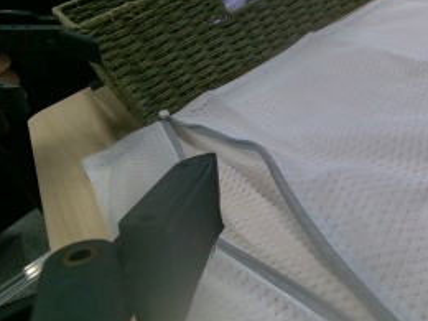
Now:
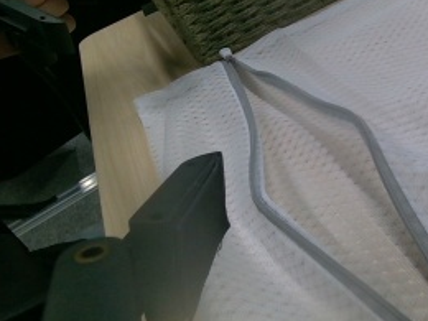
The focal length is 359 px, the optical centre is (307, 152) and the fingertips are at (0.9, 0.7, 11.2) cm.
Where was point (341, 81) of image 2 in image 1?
[259, 126]
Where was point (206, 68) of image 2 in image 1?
[147, 127]
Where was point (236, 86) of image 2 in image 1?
[172, 138]
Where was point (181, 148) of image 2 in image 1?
[125, 195]
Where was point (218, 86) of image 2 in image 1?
[156, 140]
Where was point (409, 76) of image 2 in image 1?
[311, 116]
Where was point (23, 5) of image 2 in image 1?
out of view
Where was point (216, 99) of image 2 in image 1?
[155, 151]
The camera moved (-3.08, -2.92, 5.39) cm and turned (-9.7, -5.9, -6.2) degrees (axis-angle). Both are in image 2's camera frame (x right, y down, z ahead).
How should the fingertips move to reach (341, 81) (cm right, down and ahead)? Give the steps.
In image 1: (259, 126)
Lens distortion: small
Corrected for the turn = (259, 126) rotated by (9.7, 5.9, 6.2) degrees = (302, 61)
Parallax in x = 302 − 341 = -39 px
Pixels from centre = 302 − 307 = -5 px
Depth = (focal length × move right − pixels from centre × move ahead) / parallax = (359 × (-3.08) − (-5) × 5.39) / (-39) = (-1105.72 − (-26.95)) / (-39) = -1078.77 / (-39) = 27.7 cm
Right of the camera = (x − centre x) × depth / focal length = (341 − 307) × 27.7 / 359 = 2.6 cm
Down from the camera = (y − centre y) × depth / focal length = (81 − 152) × 27.7 / 359 = -5.5 cm
From the fingertips = (right, down, depth) − fingertips = (2.6, -5.5, 27.7) − (0.9, 0.7, 11.2) = (1.7, -6.2, 16.5) cm
If I closed now, would that point be between the fingertips? no
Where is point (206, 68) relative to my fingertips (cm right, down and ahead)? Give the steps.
In image 1: (147, 127)
Lens distortion: small
Corrected for the turn = (147, 127) rotated by (9.7, 5.9, 6.2) degrees = (192, 52)
Parallax in y = 52 − 68 = -16 px
Pixels from centre = 52 − 152 = -100 px
Depth = (focal length × move down − pixels from centre × move ahead) / parallax = (359 × (-2.92) − (-100) × 5.39) / (-16) = (-1048.28 − (-539)) / (-16) = -509.28 / (-16) = 31.8 cm
Right of the camera = (x − centre x) × depth / focal length = (206 − 307) × 31.8 / 359 = -8.9 cm
Down from the camera = (y − centre y) × depth / focal length = (68 − 152) × 31.8 / 359 = -7.4 cm
From the fingertips = (right, down, depth) − fingertips = (-8.9, -7.4, 31.8) − (0.9, 0.7, 11.2) = (-9.8, -8.1, 20.6) cm
If I closed now, would that point be between the fingertips? no
